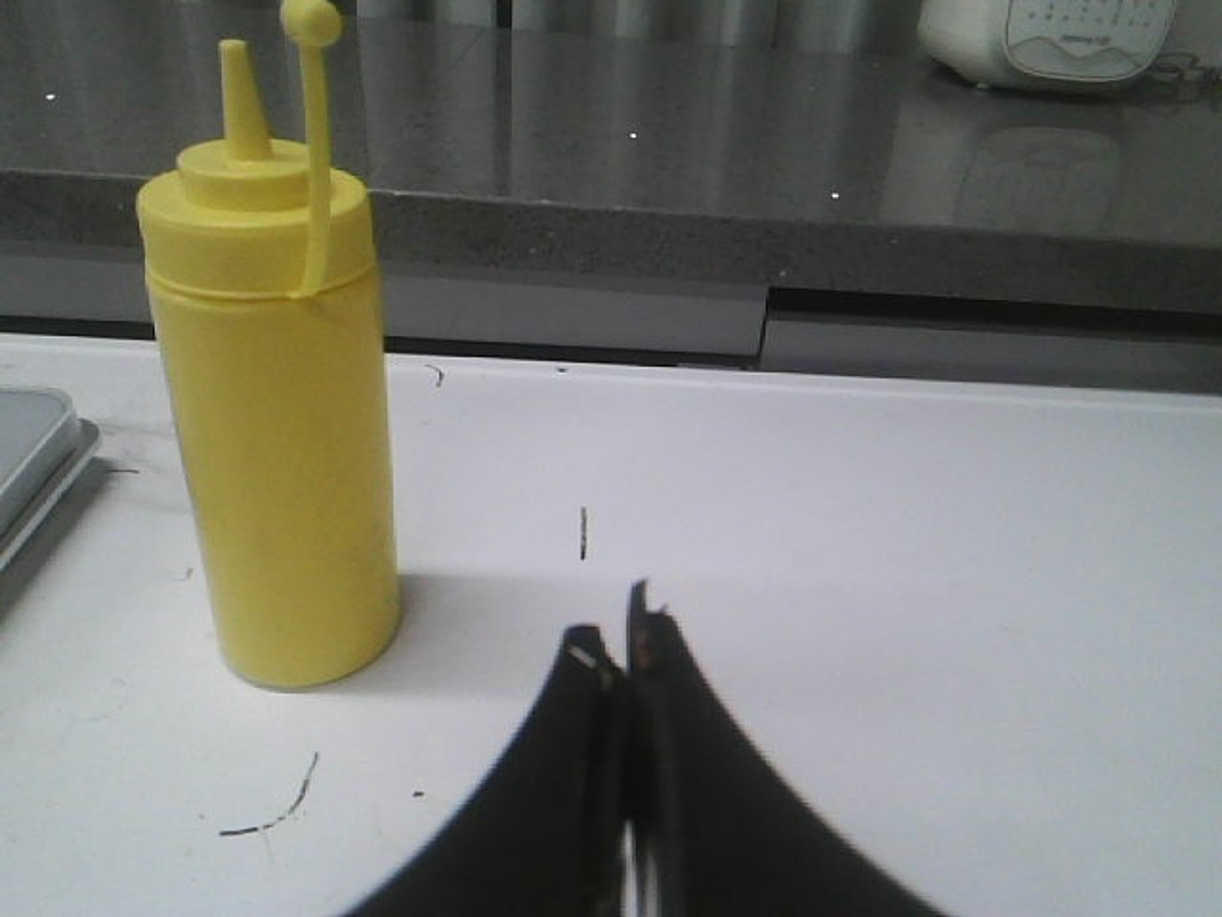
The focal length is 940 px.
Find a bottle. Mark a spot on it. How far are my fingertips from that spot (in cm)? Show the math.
Where the fingertips would meet: at (629, 695), depth ≈ 11.7 cm
Bottle: at (273, 402), depth ≈ 26.0 cm
Forward = object depth − fingertip depth = 26.0 − 11.7 = 14.3 cm
Right of the fingertips ≈ -9.4 cm
Down from the fingertips ≈ -4.1 cm
Total distance = √(forward² + right² + down²) = √(14.3² + (-9.4)² + (-4.1)²) = 17.6 cm
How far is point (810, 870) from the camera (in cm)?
6.5
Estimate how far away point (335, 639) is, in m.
0.311
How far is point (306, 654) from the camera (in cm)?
30.9
